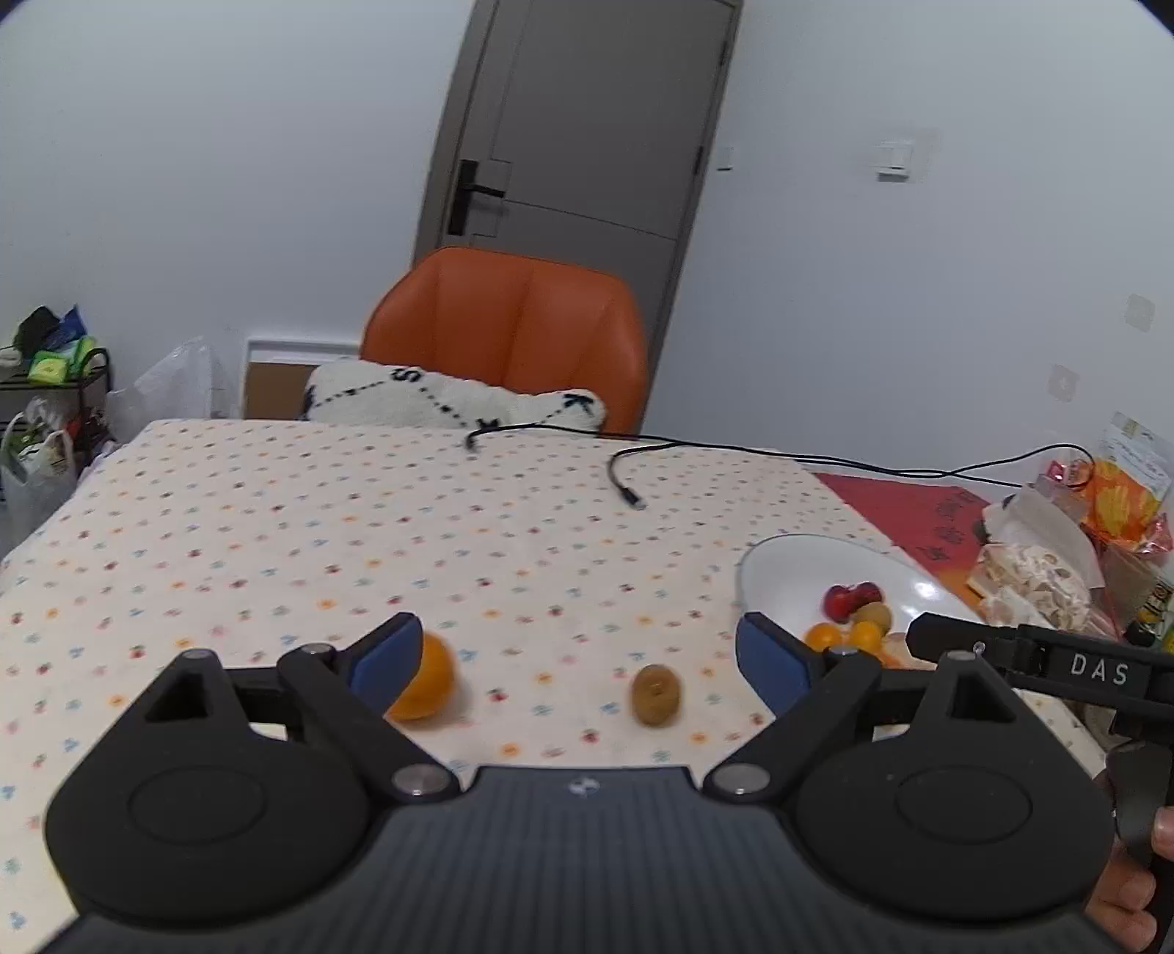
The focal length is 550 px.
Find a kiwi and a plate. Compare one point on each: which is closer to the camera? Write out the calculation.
Kiwi: at (657, 694), depth ~ 22.9 cm
Plate: at (778, 569), depth ~ 33.6 cm
Comparison: 22.9 < 33.6
Answer: kiwi
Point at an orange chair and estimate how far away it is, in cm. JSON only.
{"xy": [505, 331], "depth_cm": 90.7}
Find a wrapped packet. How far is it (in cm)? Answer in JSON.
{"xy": [1042, 566], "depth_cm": 37.5}
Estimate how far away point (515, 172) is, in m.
1.432
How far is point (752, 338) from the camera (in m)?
1.423
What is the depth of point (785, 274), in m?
1.287
